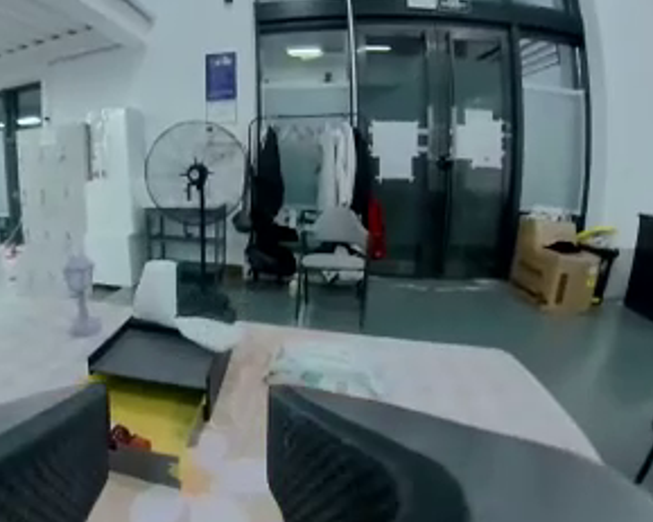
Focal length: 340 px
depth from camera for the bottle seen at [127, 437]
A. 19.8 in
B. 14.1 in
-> B
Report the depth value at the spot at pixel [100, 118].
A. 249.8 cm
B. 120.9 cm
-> A
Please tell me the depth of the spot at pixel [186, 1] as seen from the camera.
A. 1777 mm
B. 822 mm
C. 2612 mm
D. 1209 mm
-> C
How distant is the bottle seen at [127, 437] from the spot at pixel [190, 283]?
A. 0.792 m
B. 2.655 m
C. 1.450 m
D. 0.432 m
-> B
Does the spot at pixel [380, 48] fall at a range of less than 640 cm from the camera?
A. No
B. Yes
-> B
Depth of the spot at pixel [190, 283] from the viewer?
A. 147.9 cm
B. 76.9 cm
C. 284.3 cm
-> C
